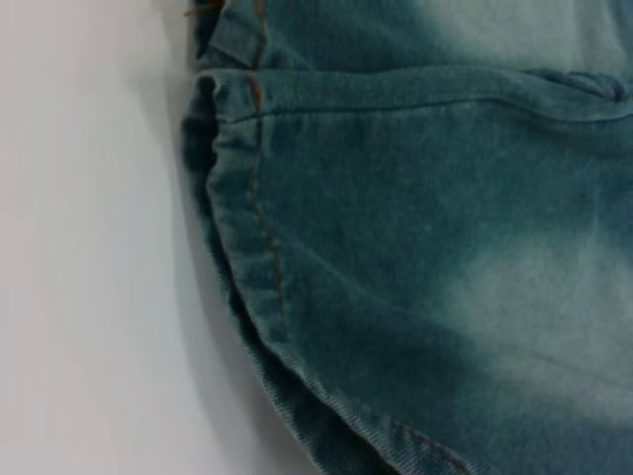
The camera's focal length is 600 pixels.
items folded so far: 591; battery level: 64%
Operator: Work out how far the point at pixel column 248, row 257 is from the camera's viewpoint.
Robot: 7.3 inches.
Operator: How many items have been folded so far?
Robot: 591 items
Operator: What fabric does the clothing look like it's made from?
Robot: It looks like denim.
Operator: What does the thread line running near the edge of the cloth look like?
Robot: It is a brownish-orange line of stitching that follows the edge.
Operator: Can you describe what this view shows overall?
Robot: A blue garment with faded patches lies on a plain white surface, seen close up. Its stitched, slightly wavy edge curves down through the picture, and the left side is empty. The image is a little blurry.
